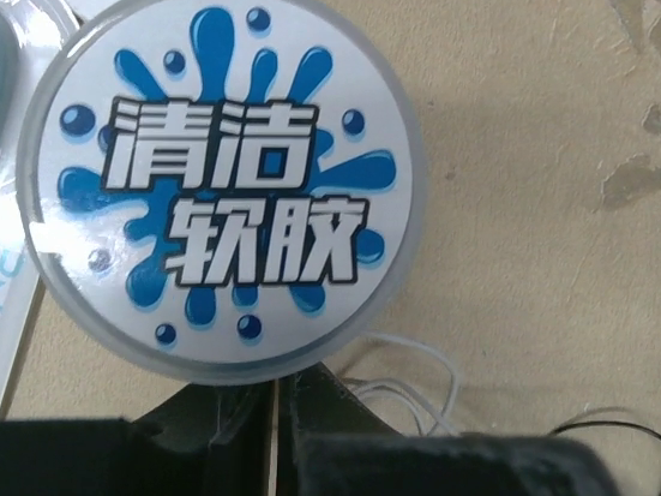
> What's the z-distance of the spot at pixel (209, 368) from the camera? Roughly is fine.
3in.
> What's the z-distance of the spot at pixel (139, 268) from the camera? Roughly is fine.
3in.
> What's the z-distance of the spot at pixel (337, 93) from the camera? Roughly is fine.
3in.
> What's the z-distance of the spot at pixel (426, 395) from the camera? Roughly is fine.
6in.
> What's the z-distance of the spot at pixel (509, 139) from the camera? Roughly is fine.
6in.
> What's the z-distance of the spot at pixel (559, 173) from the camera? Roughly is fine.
7in.
